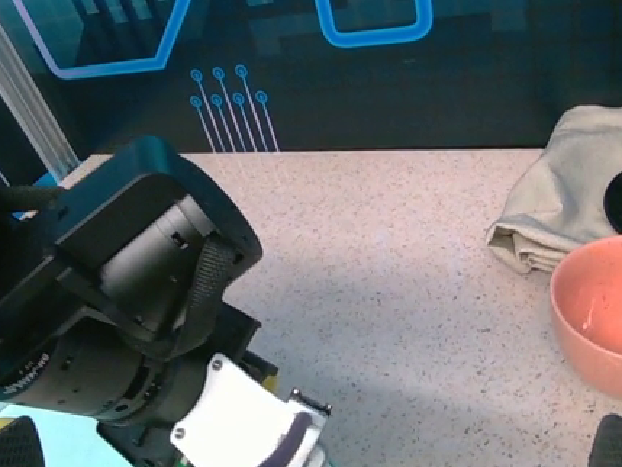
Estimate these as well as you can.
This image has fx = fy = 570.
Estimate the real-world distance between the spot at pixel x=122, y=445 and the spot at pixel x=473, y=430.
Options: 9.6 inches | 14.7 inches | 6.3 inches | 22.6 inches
9.6 inches

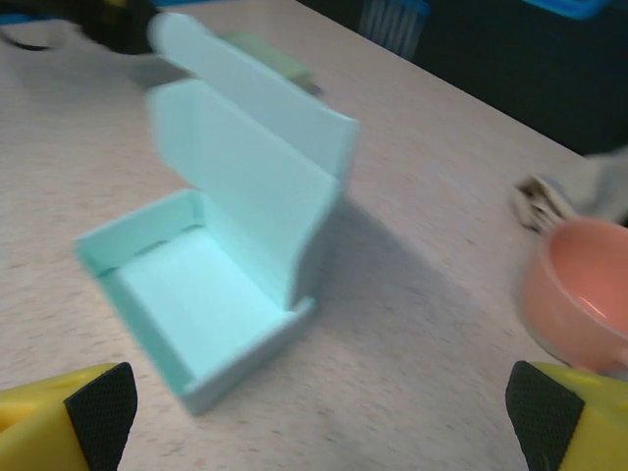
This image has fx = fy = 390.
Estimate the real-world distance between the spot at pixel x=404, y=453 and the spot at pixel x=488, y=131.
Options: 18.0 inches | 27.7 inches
18.0 inches

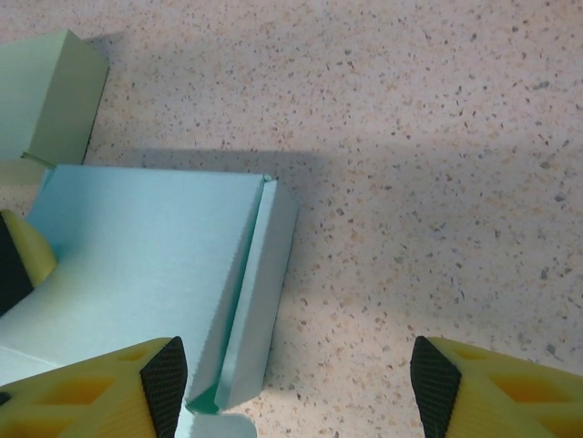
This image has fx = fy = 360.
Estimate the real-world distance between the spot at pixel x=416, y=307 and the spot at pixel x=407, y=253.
1.1 inches

